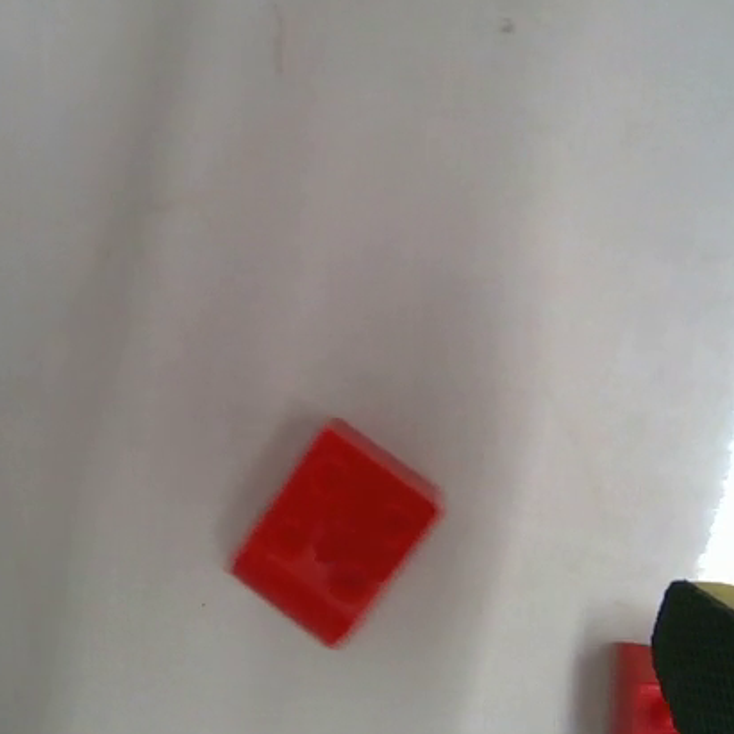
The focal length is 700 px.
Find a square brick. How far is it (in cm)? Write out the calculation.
Position in the image: (334, 533)
Edge pixels: (277, 491), (393, 574)
Size in the image = sqrt((393 - 277)^2 + (574 - 491)^2) = 143 px
True size: about 3.1 cm
Distance from the camera = focal length * true size / size in the image = 700 * 3.1 / 143 = 15.2 cm
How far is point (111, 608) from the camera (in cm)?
18.7
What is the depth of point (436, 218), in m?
0.17
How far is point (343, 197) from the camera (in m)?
0.17
